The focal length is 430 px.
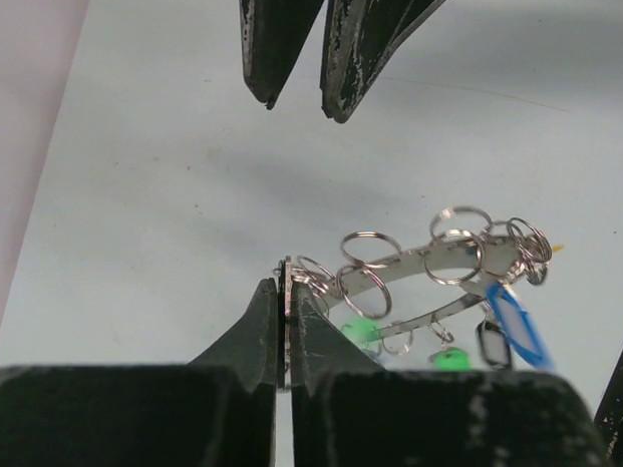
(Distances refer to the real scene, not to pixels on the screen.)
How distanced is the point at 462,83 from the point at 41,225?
1.878 feet

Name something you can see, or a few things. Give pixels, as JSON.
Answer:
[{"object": "keyring", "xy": [424, 260]}]

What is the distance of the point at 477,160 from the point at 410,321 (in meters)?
0.16

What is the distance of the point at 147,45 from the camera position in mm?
540

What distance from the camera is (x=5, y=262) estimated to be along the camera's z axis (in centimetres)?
60.6

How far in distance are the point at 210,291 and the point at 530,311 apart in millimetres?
323

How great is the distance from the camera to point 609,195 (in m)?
0.36

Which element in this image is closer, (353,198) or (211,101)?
(353,198)

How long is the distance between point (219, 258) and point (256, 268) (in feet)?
0.16

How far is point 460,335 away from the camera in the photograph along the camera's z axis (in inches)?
15.64

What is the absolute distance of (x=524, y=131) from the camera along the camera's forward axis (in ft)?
1.25

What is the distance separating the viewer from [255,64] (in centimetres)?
12.1

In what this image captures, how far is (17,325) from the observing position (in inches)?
23.77

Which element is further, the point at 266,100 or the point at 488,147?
the point at 488,147

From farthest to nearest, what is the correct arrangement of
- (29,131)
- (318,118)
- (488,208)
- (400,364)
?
(29,131) → (318,118) → (400,364) → (488,208)

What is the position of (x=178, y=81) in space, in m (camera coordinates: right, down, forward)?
(-0.164, -0.186, 0.520)

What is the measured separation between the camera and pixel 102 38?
0.57 meters

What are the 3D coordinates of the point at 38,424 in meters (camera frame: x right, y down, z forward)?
(-0.020, 0.014, 0.030)
